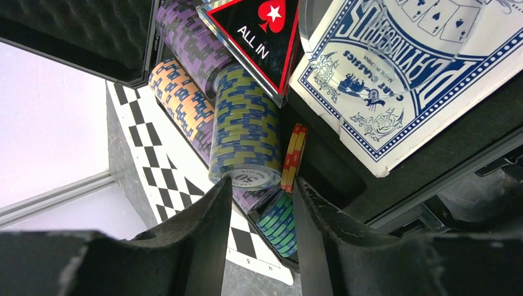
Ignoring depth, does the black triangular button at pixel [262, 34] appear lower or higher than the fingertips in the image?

Higher

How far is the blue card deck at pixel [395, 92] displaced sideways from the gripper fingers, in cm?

5.2cm to the right

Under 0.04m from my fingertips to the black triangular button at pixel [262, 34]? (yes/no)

No

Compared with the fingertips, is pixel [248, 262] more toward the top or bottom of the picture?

Bottom

